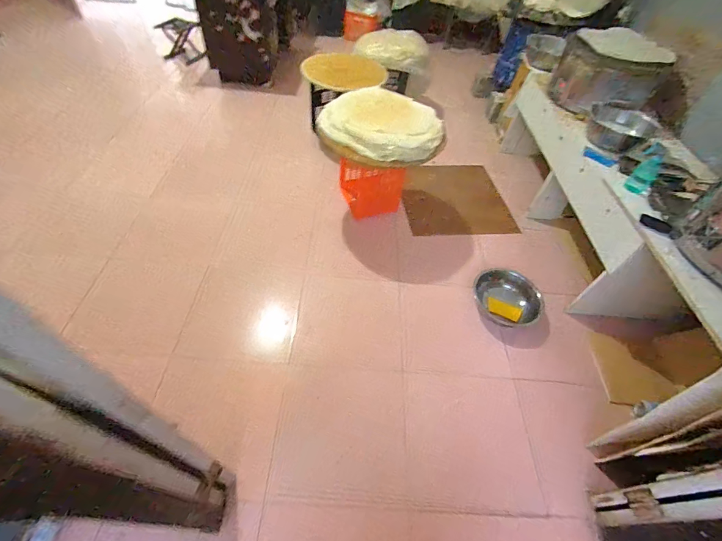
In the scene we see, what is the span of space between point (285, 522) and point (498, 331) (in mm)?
1218

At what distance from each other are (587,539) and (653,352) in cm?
84.3

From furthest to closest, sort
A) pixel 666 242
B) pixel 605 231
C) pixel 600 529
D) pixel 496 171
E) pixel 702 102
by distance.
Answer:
pixel 496 171 > pixel 702 102 > pixel 605 231 > pixel 666 242 > pixel 600 529

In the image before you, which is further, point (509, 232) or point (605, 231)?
point (509, 232)

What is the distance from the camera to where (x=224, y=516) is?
119.8 centimetres

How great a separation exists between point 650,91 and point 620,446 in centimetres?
168.5

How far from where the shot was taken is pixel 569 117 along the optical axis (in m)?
1.854

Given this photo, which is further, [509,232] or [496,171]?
[496,171]

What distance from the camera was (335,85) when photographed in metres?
2.384

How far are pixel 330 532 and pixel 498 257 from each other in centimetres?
156.6

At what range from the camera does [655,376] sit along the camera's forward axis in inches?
59.05

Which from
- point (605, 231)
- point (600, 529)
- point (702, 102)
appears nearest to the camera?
point (600, 529)

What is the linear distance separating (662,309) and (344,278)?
4.735 feet

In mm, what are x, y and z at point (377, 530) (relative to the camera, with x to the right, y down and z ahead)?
(61, 985, 1302)

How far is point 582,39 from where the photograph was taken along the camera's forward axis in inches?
73.40

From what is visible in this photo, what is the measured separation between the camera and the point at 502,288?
171.5 centimetres

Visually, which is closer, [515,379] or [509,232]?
[515,379]

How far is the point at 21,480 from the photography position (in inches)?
41.35

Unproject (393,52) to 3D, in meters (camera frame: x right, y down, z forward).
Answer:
(0.237, -1.577, 2.487)

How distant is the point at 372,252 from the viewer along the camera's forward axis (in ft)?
6.999

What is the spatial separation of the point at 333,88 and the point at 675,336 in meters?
2.387

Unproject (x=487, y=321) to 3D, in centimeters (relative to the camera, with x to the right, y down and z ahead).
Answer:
(63.5, 25.5, 172.1)

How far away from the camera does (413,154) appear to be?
156.6 cm
